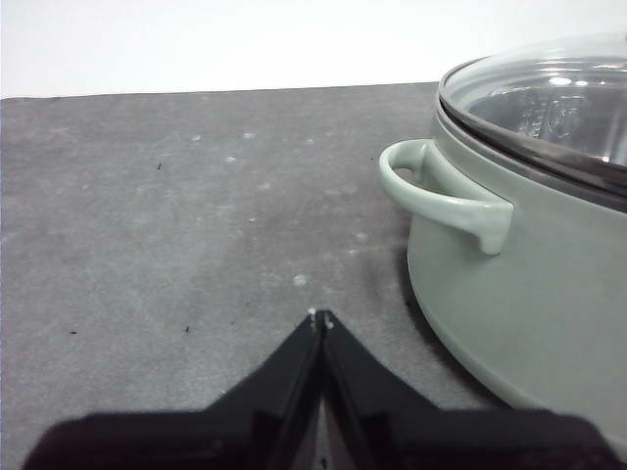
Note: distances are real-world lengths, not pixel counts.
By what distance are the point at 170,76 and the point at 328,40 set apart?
0.260 meters

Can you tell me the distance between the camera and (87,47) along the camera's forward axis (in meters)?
0.684

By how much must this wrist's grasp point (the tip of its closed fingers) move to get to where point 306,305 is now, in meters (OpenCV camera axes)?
(-0.010, 0.021, 0.173)

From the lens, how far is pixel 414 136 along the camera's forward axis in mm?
555

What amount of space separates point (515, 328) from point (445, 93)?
12.4 cm

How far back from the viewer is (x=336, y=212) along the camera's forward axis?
406 mm

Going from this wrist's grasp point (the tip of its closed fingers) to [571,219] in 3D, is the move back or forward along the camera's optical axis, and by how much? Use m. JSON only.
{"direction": "forward", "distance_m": 0.026}

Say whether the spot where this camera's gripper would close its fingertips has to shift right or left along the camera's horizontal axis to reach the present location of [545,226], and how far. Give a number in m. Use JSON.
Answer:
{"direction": "right", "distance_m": 0.084}

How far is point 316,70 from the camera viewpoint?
740mm

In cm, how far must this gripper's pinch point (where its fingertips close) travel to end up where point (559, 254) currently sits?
9.7

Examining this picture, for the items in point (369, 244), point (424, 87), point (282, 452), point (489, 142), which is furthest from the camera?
point (424, 87)

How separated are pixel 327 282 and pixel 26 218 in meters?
0.284

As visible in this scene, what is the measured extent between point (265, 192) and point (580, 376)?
1.064 ft

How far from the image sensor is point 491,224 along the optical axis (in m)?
0.178

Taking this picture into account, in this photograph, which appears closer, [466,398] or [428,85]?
[466,398]

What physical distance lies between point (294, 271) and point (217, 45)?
51.0cm

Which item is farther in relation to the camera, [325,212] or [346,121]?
[346,121]

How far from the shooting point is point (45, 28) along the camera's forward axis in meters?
0.664

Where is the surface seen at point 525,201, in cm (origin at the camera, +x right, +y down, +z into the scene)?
(7.8, -1.3, 17.1)

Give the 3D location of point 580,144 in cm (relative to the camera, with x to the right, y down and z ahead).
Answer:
(18.7, -6.6, 32.2)

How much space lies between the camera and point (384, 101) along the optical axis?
2.199 feet

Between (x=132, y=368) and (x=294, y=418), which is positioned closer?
(x=294, y=418)

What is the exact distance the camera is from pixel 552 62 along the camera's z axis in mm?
308

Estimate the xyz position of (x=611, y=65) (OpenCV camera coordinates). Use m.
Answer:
(0.204, -0.120, 0.312)

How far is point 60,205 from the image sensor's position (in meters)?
0.422

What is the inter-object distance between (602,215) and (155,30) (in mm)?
705

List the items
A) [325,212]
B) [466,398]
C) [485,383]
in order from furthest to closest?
[325,212] > [466,398] > [485,383]
